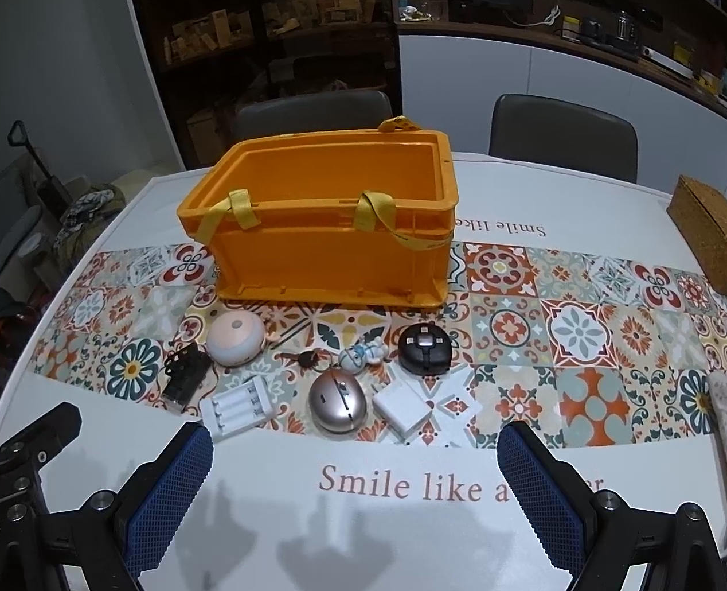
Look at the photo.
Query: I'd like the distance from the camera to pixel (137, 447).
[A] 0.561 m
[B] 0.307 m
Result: [B]
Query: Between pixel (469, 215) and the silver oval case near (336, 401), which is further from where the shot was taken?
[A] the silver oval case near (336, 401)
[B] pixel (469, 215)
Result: [B]
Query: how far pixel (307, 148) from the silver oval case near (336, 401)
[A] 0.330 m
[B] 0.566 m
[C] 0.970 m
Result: [A]
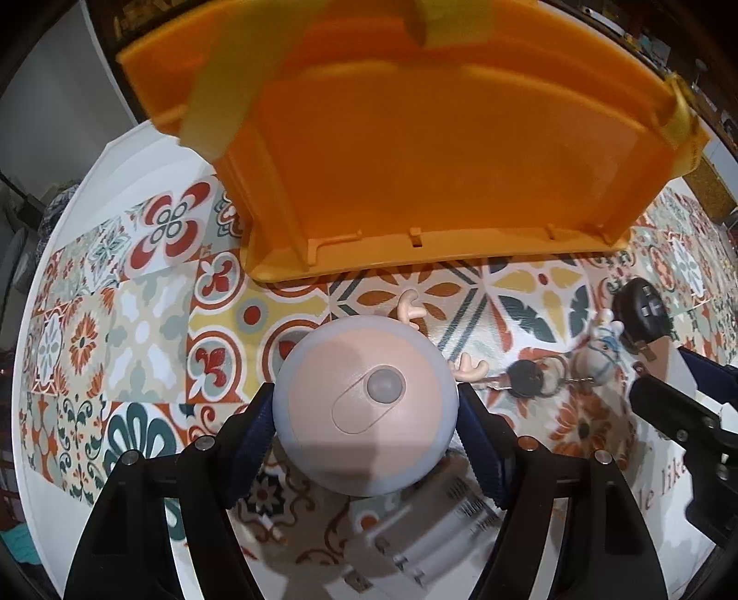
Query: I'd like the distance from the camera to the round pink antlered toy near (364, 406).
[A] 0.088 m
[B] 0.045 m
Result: [A]
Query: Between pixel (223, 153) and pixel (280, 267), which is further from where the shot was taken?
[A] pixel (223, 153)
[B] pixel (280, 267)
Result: [B]
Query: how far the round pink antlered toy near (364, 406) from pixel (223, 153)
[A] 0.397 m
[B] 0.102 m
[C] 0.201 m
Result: [B]
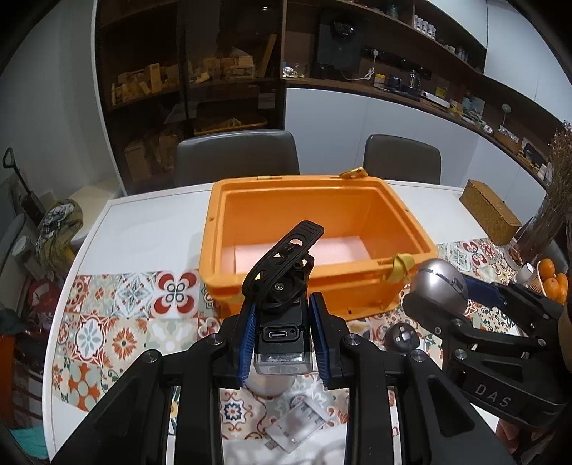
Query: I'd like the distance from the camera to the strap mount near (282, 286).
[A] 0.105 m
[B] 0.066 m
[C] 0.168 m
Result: [A]
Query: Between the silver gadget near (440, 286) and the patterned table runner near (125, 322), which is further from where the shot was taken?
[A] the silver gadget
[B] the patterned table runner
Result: [B]
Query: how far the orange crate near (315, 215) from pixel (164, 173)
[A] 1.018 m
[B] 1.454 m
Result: [A]
